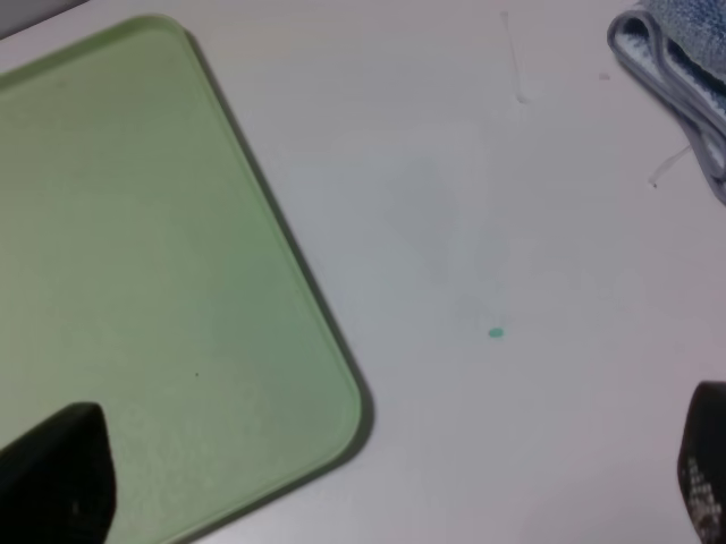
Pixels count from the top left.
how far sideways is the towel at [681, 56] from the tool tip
right: 19.3 cm
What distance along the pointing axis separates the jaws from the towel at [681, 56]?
34.9 cm
